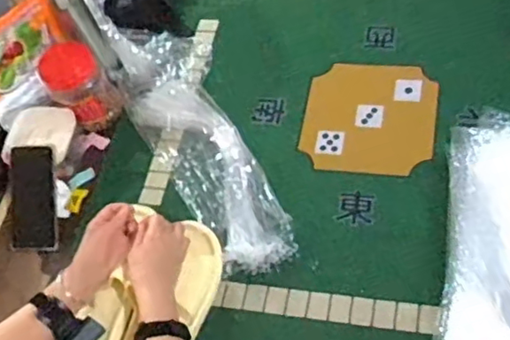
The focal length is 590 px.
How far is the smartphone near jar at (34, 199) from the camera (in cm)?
92.6
